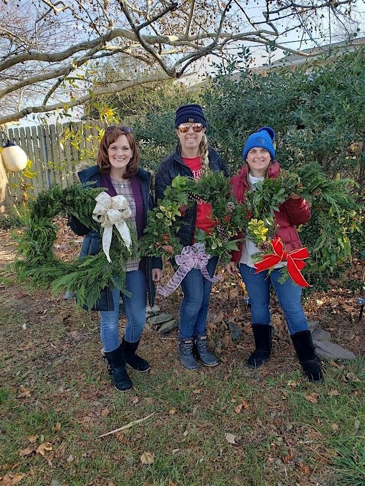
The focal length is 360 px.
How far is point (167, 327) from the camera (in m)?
4.098
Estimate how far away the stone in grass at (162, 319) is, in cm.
421.9
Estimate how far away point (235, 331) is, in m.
3.896
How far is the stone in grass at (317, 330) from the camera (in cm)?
369.5
